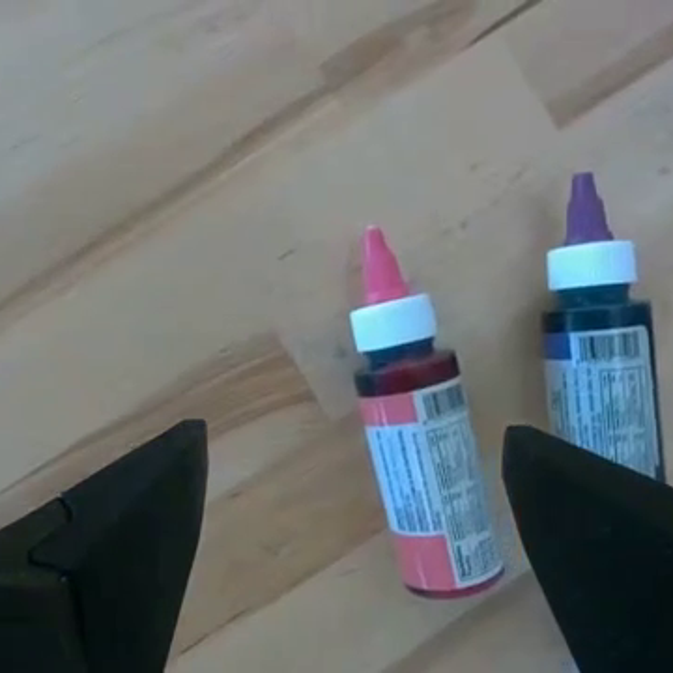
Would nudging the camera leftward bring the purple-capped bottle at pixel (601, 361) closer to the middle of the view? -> no
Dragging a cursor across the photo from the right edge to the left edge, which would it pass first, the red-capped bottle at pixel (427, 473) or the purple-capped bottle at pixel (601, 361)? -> the purple-capped bottle
